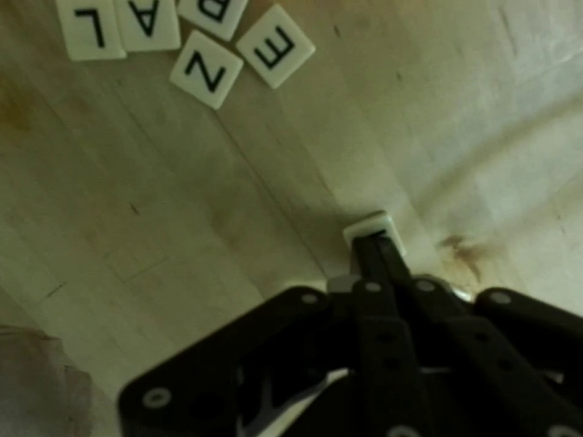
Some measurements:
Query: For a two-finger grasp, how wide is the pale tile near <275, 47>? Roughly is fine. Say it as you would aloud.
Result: nineteen millimetres
